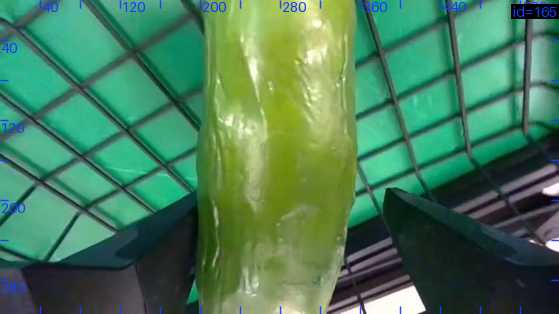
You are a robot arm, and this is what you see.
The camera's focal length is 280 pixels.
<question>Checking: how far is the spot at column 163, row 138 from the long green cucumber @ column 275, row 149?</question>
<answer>I get 8.3 cm.</answer>
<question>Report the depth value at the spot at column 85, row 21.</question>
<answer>It's 10.4 cm away.</answer>
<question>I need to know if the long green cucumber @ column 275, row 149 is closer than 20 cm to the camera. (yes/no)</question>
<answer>Yes.</answer>
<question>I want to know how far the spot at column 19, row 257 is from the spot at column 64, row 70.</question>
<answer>13.9 cm</answer>
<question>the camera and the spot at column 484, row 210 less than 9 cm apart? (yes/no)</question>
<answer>No.</answer>
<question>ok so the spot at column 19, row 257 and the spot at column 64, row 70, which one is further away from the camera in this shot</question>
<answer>It would be the spot at column 19, row 257.</answer>
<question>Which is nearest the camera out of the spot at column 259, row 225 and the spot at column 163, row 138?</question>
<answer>That would be the spot at column 259, row 225.</answer>
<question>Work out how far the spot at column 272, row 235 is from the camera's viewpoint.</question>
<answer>Maybe 8.1 cm.</answer>
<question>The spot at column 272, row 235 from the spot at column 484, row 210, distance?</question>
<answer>Estimated: 15.5 cm.</answer>
